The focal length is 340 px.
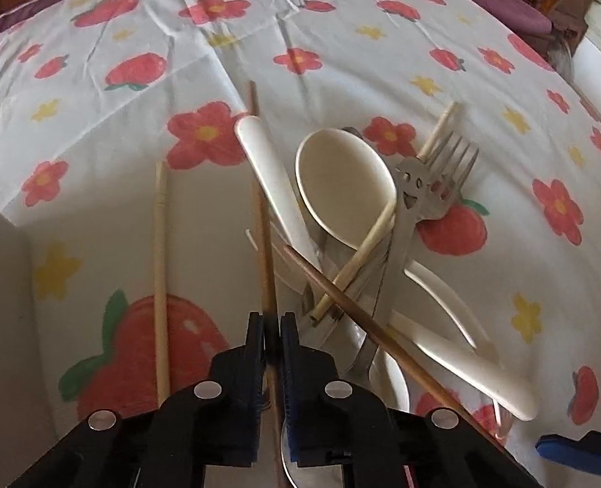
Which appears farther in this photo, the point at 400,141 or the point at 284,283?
the point at 400,141

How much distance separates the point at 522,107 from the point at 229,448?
12.88 inches

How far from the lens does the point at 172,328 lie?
0.138m

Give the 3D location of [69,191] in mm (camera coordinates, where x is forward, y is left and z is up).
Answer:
(163, 132, 30)

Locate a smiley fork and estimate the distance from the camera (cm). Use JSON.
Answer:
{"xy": [433, 177], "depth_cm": 18.4}

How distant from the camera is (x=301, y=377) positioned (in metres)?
0.088

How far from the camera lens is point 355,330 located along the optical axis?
14.2 cm

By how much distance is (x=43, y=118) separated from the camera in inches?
7.42

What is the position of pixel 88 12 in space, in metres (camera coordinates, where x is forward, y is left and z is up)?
(0.269, 0.239, 0.269)

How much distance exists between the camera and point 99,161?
17.4 cm

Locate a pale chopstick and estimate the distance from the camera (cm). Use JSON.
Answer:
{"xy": [161, 277], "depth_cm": 14.7}

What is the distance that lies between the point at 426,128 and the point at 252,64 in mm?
131

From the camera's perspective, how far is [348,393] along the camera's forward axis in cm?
8.0

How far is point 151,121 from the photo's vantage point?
190 millimetres

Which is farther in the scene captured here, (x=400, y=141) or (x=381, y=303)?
(x=400, y=141)

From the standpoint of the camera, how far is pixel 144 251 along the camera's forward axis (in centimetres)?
15.2

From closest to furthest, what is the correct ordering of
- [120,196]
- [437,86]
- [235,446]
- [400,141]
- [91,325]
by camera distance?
1. [235,446]
2. [91,325]
3. [120,196]
4. [400,141]
5. [437,86]

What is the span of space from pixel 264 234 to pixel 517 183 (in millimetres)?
175

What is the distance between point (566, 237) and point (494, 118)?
4.24 inches
